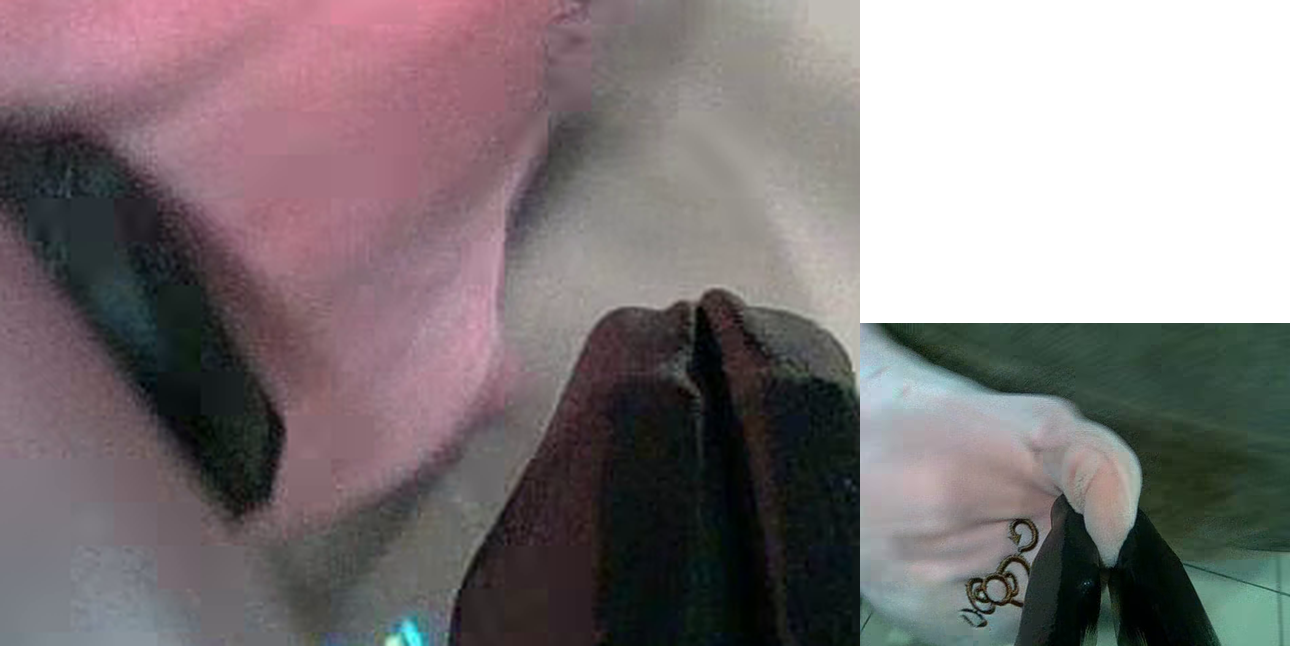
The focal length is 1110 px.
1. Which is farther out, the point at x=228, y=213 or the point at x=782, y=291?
The point at x=782, y=291
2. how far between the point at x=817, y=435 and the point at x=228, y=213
0.172 m
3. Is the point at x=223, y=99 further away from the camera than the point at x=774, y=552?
Yes
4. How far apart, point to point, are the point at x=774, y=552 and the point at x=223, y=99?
0.155 m
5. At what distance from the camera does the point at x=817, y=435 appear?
0.067 m
